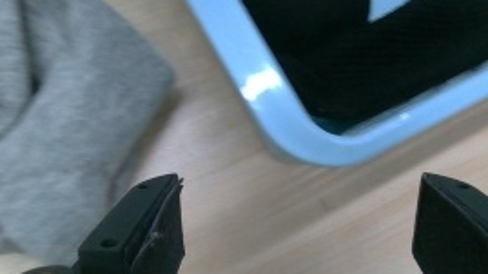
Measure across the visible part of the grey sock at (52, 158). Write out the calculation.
Actual size ~ 8.7 cm
Edges: (16, 249), (111, 12)
Apparent size = sqrt((111 - 16)**2 + (249 - 12)**2) = 255 px
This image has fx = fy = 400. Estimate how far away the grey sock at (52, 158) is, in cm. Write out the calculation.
Depth = focal length * actual size / apparent size = 400 * 8.7 / 255 = 13.6 cm
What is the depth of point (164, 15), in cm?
17.1
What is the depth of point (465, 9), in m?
0.177
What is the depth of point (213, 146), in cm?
16.9
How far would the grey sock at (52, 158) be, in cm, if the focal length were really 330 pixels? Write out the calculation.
Depth = focal length * actual size / apparent size = 330 * 8.7 / 255 = 11.3 cm
